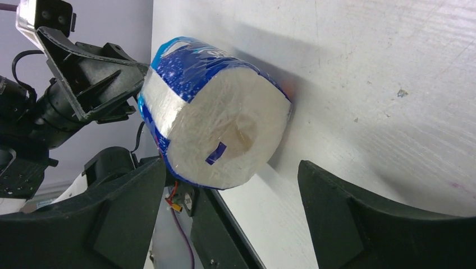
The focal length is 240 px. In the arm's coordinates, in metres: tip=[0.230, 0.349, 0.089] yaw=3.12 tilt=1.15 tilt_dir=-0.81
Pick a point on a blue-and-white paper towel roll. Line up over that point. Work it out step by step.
Blue-and-white paper towel roll: at (215, 106)
Where the gripper would land: (316, 148)
Error right in the image ≈ -0.025 m
Error up in the image ≈ 0.033 m
Image right, in the arm's axes = (cos(yaw), sin(yaw)) = (cos(3.12), sin(3.12)) = (-1.000, 0.022)
Image up, in the arm's axes = (-sin(yaw), cos(yaw)) = (-0.022, -1.000)
Move = error right × image right + error up × image up = -0.025 × (-1.000, 0.022) + 0.033 × (-0.022, -1.000) = (0.024, -0.034) m
Target = tip + move = (0.230, 0.349) + (0.024, -0.034) = (0.254, 0.315) m
Distance to move = √(0.024² + (-0.034)²) = 0.042 m
Lined up already (within 0.02 m)? 0.042 ≥ 0.02, so no
